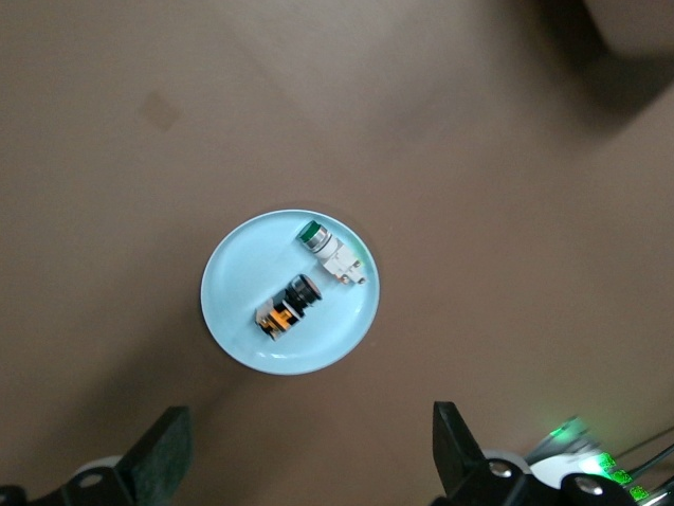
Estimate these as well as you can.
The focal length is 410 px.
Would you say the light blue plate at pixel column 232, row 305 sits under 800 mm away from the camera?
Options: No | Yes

Yes

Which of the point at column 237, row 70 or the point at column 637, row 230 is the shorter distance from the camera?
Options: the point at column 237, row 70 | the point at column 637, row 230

the point at column 237, row 70

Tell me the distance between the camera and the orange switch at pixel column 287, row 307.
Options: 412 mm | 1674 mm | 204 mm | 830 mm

412 mm

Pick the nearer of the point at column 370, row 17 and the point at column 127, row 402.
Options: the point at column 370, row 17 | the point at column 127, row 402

the point at column 370, row 17

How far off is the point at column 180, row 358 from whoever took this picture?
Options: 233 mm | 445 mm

445 mm

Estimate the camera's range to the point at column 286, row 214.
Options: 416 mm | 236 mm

416 mm

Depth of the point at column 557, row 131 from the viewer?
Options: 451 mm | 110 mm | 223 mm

451 mm

